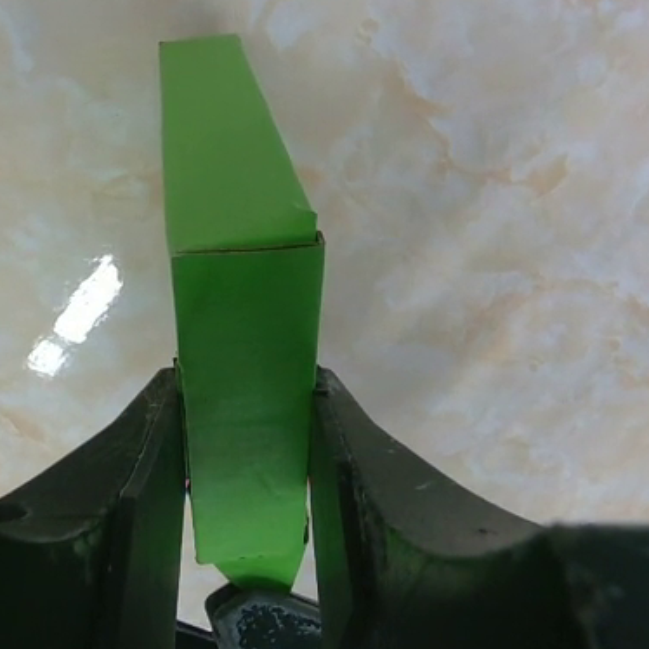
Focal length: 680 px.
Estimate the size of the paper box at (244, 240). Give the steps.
Real span ≈ 14.3 cm
Endpoints: (228, 37), (273, 585)
Span in pixels = √((273 - 228)² + (585 - 37)²) = 550 px
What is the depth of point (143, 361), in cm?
27.2
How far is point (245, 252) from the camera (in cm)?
10.5
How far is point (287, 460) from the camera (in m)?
0.14
